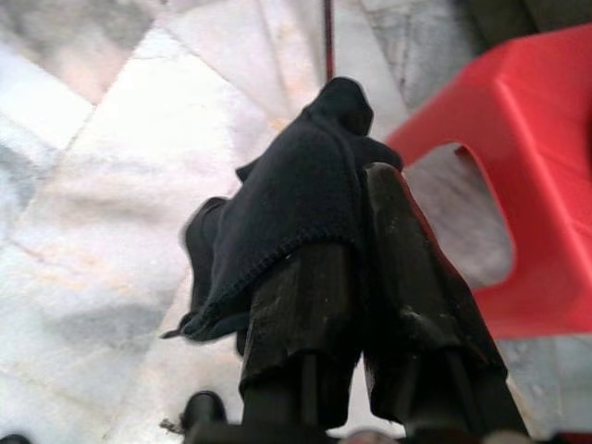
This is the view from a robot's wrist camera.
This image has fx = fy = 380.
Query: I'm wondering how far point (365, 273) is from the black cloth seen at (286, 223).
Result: 1.7 cm.
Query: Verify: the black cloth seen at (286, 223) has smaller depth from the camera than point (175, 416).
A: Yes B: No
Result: A
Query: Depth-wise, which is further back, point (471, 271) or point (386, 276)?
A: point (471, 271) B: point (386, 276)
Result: A
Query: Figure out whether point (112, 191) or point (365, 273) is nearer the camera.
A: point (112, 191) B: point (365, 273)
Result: B
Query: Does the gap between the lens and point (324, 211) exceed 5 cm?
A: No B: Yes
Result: B
